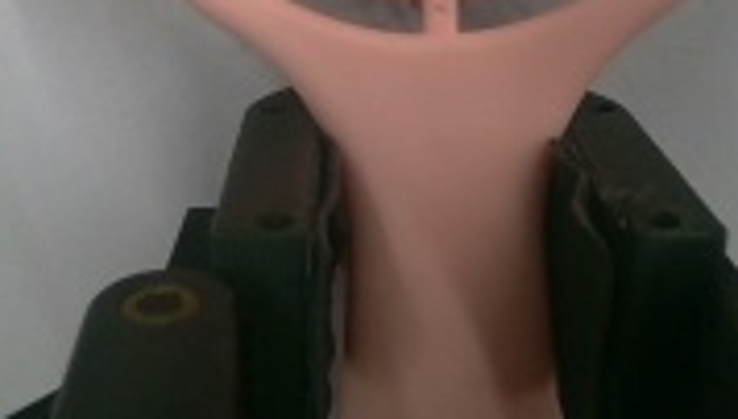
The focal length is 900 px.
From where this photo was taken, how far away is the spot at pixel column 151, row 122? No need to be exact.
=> I'd estimate 11 cm.
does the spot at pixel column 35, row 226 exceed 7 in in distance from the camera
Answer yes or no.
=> No
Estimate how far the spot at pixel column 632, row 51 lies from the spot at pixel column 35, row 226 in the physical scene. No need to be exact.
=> 8 cm or so.
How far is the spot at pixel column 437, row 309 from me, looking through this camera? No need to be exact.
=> Depth: 8 cm.
